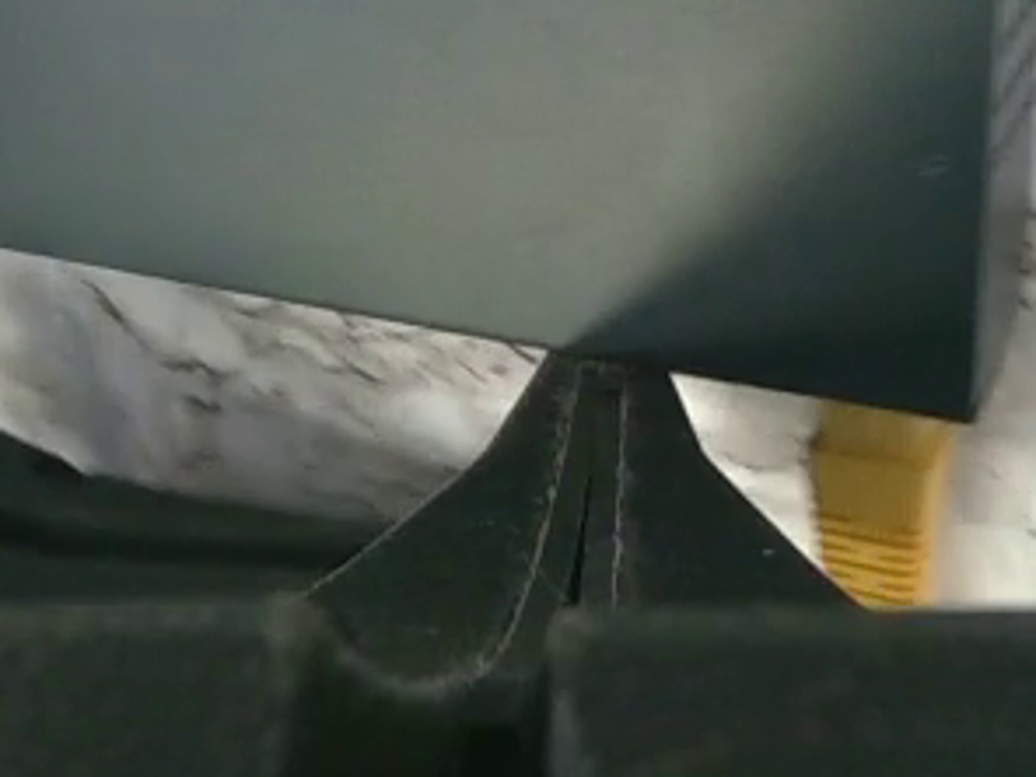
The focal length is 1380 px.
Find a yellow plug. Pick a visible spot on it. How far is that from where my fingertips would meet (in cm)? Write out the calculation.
Where the fingertips would meet: at (607, 374), depth ≈ 14.9 cm
Yellow plug: at (883, 505), depth ≈ 14.3 cm
Ahead = object depth - fingertip depth = 14.3 - 14.9 = -0.6 cm
Right of the fingertips ≈ 2.9 cm
Down from the fingertips ≈ 1.3 cm
Straight-line distance = √(ahead² + right² + down²) = √((-0.6)² + 2.9² + 1.3²) = 3.2 cm
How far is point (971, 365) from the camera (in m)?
0.118
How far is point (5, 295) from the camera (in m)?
0.223
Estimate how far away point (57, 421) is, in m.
0.231
